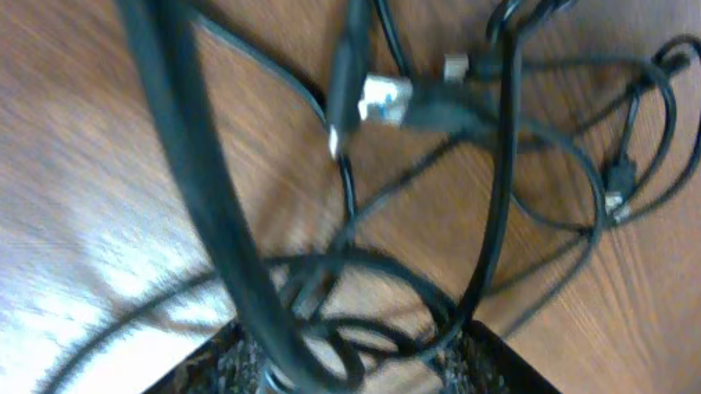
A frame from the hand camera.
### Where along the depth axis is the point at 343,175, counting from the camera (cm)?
13.7 centimeters

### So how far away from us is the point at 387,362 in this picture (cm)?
19.1 centimeters

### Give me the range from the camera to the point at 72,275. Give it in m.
0.113 meters

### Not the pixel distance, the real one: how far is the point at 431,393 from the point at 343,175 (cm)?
14.1 centimeters

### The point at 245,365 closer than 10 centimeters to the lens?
Yes

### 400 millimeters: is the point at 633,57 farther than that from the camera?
No

